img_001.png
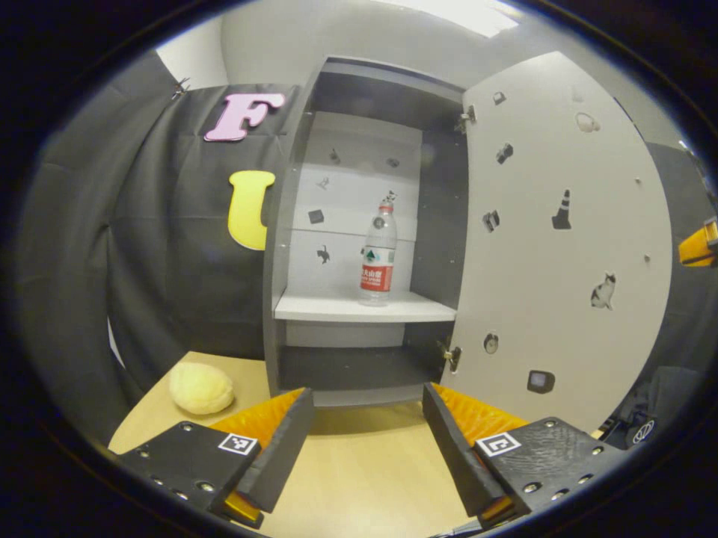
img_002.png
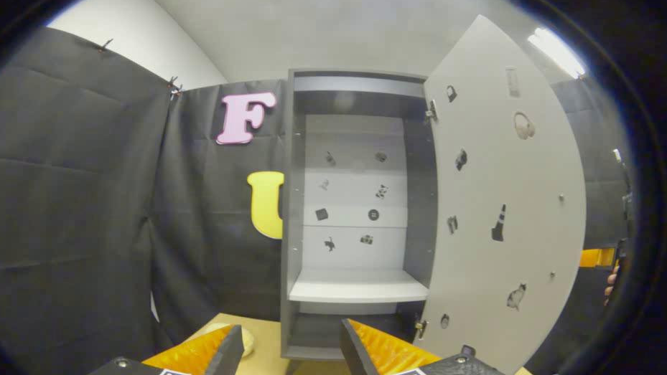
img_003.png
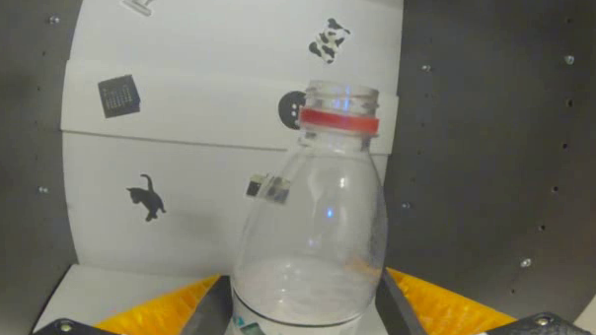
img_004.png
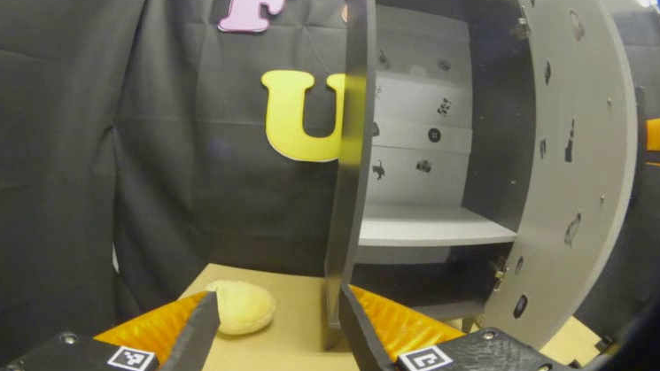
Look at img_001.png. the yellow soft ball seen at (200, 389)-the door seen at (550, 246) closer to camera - the door
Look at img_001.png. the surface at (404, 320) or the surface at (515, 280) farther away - the surface at (404, 320)
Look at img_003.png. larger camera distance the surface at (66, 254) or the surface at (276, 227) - the surface at (66, 254)
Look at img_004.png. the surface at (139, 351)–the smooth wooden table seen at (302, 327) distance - 668 mm
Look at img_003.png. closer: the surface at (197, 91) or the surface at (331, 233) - the surface at (331, 233)
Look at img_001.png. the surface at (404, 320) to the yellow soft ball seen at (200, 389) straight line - 498 mm
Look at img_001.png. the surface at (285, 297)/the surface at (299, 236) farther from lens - the surface at (299, 236)
